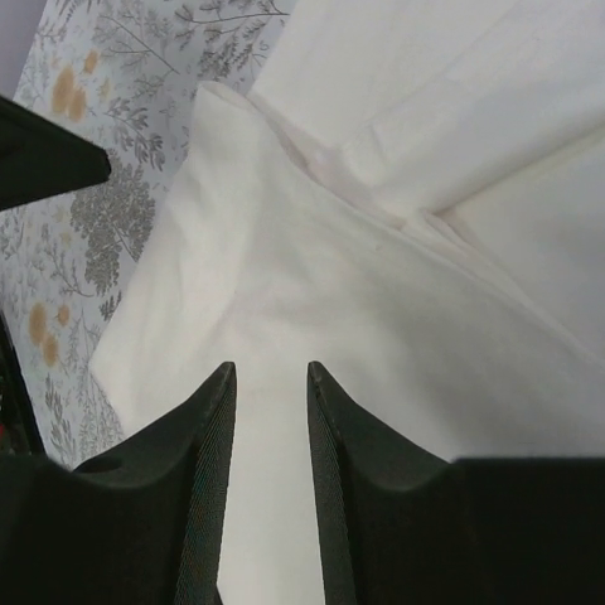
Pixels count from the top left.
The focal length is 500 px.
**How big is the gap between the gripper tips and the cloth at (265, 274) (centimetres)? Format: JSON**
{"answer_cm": 11.6}

